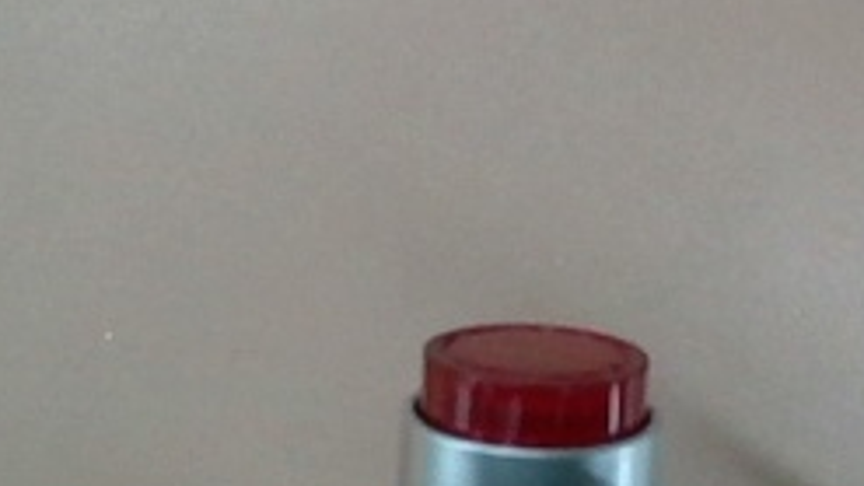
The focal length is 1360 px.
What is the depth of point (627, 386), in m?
0.14
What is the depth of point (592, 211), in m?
0.46
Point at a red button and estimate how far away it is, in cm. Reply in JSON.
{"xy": [519, 386], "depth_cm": 13.5}
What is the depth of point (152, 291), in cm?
43.9
